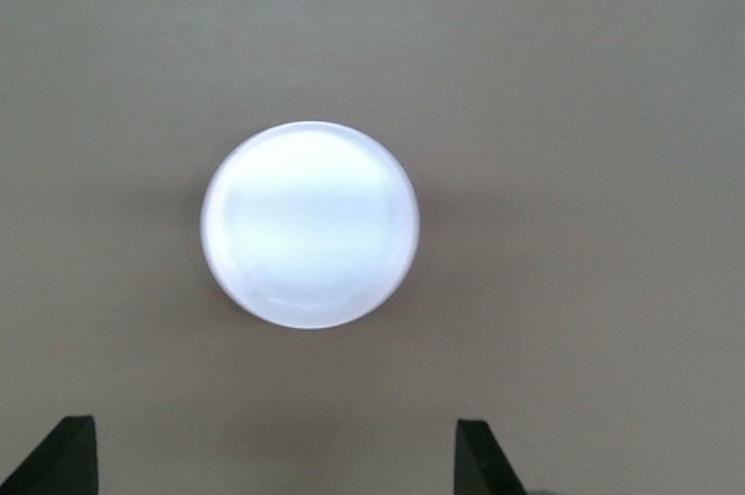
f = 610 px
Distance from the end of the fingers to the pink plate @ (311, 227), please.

roughly 37.8 cm

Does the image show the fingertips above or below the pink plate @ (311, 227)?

below

